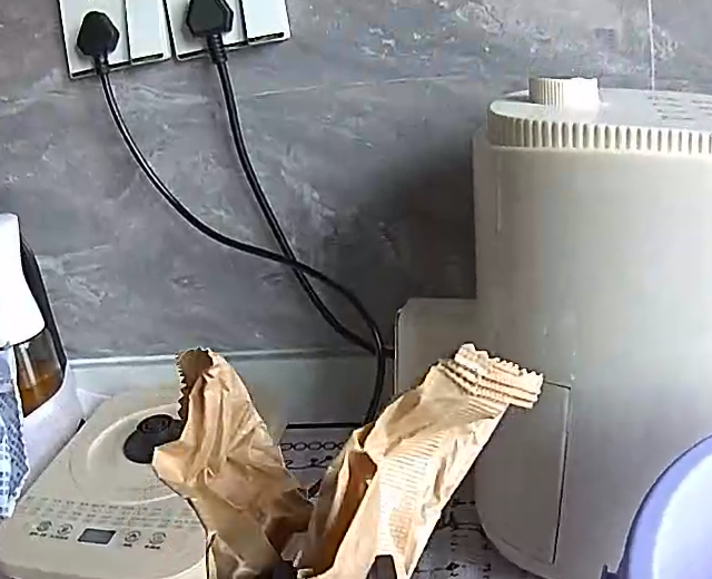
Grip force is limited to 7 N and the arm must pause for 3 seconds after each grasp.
Estimate the camera's range to the spot at pixel (544, 312).
30.4 cm.
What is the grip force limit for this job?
7 N
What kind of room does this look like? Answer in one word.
Kitchen
Could you estimate how far the spot at pixel (105, 518) is from the camera?
41.6 cm.
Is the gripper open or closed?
The gripper can't be seen clearly enough to tell.
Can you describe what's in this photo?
Crumpled brown paper packaging stands in the foreground, with a large cream appliance on the right and a flat cream device with buttons on the left. Behind them is a grey marbled wall where two black plugs are in sockets, with their cords hanging down.
